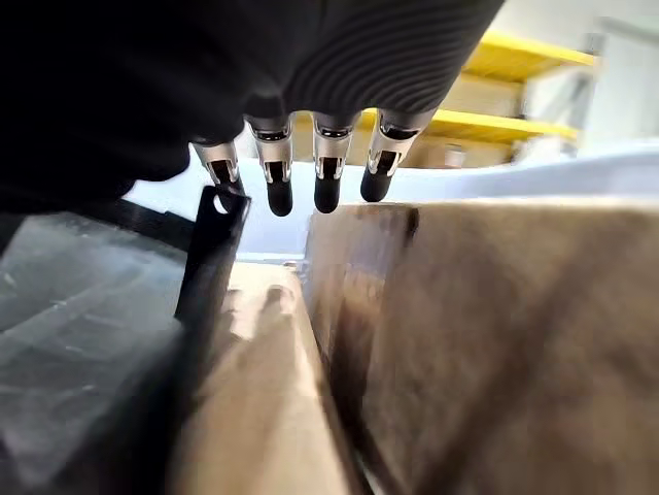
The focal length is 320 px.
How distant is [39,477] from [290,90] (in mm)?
143

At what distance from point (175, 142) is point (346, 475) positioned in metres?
0.092

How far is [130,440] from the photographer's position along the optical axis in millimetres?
112

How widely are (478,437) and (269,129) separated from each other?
0.115 metres

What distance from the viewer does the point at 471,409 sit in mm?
76

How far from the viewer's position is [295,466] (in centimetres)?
8.5

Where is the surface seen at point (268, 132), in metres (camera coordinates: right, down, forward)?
(-0.018, -0.051, 0.126)

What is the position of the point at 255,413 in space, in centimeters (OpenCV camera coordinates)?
(-1.8, 4.6, 10.1)

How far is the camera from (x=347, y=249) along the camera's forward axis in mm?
168

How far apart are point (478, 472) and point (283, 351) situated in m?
0.077

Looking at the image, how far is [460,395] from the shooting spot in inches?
3.14

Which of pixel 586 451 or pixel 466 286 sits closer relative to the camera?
pixel 586 451

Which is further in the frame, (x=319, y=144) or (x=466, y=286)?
(x=319, y=144)

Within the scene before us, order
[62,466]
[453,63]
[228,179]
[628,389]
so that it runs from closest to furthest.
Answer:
[628,389]
[453,63]
[62,466]
[228,179]

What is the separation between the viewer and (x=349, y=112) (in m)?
0.085

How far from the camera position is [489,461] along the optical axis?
2.74 inches

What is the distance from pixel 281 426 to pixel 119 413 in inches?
2.88

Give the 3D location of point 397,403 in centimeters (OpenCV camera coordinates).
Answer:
(2.7, 4.5, 10.5)

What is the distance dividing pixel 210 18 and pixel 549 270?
2.81 inches

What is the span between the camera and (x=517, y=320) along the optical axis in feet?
0.223

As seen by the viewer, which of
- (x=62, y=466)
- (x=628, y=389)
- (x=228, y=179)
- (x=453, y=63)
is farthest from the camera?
(x=228, y=179)

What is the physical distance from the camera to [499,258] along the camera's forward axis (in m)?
0.075

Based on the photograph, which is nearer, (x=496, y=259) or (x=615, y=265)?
(x=615, y=265)
